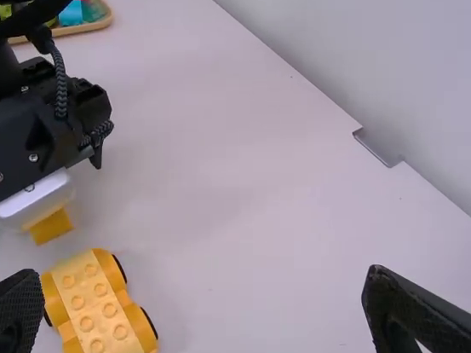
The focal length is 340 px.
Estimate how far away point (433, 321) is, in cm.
6.6
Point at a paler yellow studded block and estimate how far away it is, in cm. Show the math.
Pixel: (102, 327)
Opposite edges: (56, 329), (133, 302)
Size in the image = √((133 - 56)² + (329 - 302)²) = 82 px
True size ≈ 5.4 cm
Distance = focal length × true size / size in the image = 340 × 5.4 / 82 = 22.4 cm
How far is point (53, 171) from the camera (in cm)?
17.6
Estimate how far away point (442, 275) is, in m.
0.33
